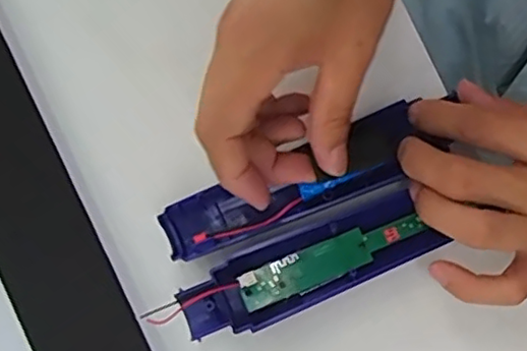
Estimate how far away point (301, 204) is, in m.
0.328
